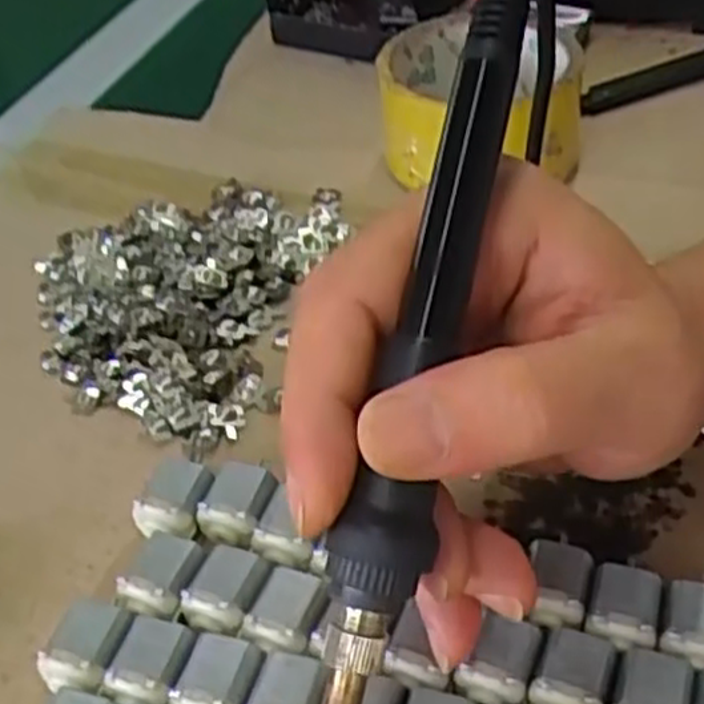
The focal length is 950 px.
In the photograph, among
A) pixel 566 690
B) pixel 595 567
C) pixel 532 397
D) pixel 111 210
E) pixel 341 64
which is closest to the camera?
pixel 532 397

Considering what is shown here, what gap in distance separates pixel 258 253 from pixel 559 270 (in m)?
0.200

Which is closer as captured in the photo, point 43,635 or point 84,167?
point 43,635

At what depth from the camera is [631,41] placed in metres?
0.515

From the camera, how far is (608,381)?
7.12 inches

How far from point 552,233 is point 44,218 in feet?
0.950

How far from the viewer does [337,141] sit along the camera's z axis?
1.542ft

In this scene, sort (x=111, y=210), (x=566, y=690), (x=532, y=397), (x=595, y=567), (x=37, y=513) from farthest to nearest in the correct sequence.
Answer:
(x=111, y=210) > (x=37, y=513) > (x=595, y=567) > (x=566, y=690) > (x=532, y=397)

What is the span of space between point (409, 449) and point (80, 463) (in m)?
0.179

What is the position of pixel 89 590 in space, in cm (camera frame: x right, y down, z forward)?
(-7.8, 7.1, 28.4)

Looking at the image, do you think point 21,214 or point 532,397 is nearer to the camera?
point 532,397

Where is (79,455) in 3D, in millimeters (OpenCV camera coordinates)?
(-92, 35, 325)

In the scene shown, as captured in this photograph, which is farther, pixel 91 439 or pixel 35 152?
pixel 35 152

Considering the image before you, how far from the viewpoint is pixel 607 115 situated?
462 millimetres

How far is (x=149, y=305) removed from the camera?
1.172ft

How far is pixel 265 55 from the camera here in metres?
0.527

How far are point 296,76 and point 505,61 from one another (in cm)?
33.1

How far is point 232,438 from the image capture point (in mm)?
321

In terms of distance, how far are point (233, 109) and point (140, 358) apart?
0.195m

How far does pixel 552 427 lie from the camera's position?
0.569 feet

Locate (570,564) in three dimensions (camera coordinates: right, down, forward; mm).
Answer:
(61, 59, 259)

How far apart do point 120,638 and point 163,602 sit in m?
0.014

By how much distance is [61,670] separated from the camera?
24.7 cm
